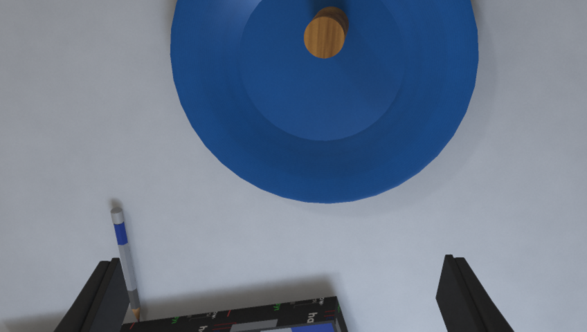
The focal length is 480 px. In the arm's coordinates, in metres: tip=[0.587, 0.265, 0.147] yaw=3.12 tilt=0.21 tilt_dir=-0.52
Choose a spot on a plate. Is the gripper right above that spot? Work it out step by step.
Plate: pixel (324, 104)
Going straight down, the gripper lands at: (337, 84)
Error right in the picture ≈ -0.007 m
Error up in the picture ≈ -0.013 m
Picture right, in the arm's axes = (cos(yaw), sin(yaw)) = (cos(3.12), sin(3.12)) = (-1.000, 0.022)
Picture up, in the arm's axes = (-sin(yaw), cos(yaw)) = (-0.022, -1.000)
Move = error right × picture right + error up × picture up = -0.007 × (-1.000, 0.022) + (-0.013) × (-0.022, -1.000) = (0.007, 0.013) m
New position = tip + move = (0.587, 0.265) + (0.007, 0.013) = (0.594, 0.278) m
Distance to move = √(0.007² + 0.013²) = 0.015 m
Lined up (within 0.02 m)? 0.015 < 0.02, so yes
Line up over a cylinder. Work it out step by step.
Cylinder: pixel (327, 32)
Going straight down, the gripper lands at: (337, 84)
Error right in the picture ≈ -0.004 m
Error up in the picture ≈ 0.037 m
Picture right, in the arm's axes = (cos(yaw), sin(yaw)) = (cos(3.12), sin(3.12)) = (-1.000, 0.022)
Picture up, in the arm's axes = (-sin(yaw), cos(yaw)) = (-0.022, -1.000)
Move = error right × picture right + error up × picture up = -0.004 × (-1.000, 0.022) + 0.037 × (-0.022, -1.000) = (0.003, -0.037) m
New position = tip + move = (0.587, 0.265) + (0.003, -0.037) = (0.590, 0.228) m
Distance to move = √(0.003² + (-0.037)²) = 0.037 m
Lined up before the move (within 0.02 m)? 0.037 ≥ 0.02, so no
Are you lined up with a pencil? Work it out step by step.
Pencil: pixel (126, 259)
Going straight down, the gripper lands at: (337, 84)
Error right in the picture ≈ -0.157 m
Error up in the picture ≈ -0.147 m
Picture right, in the arm's axes = (cos(yaw), sin(yaw)) = (cos(3.12), sin(3.12)) = (-1.000, 0.022)
Picture up, in the arm's axes = (-sin(yaw), cos(yaw)) = (-0.022, -1.000)
Move = error right × picture right + error up × picture up = -0.157 × (-1.000, 0.022) + (-0.147) × (-0.022, -1.000) = (0.160, 0.144) m
New position = tip + move = (0.587, 0.265) + (0.160, 0.144) = (0.747, 0.409) m
Distance to move = √(0.160² + 0.144²) = 0.215 m
Lined up (within 0.02 m)? 0.215 ≥ 0.02, so no
